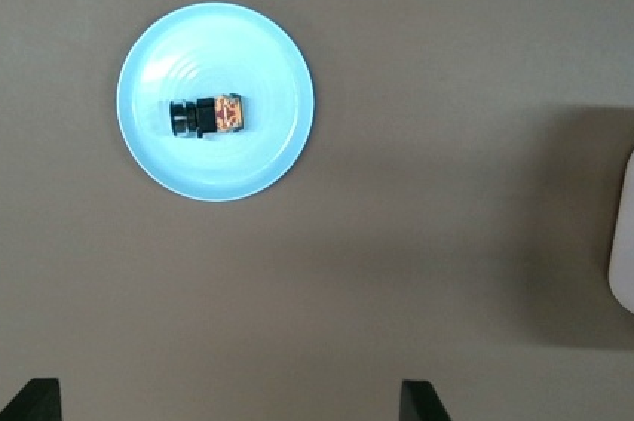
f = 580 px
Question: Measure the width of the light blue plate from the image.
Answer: 18.6 cm

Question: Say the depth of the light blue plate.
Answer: 54.5 cm

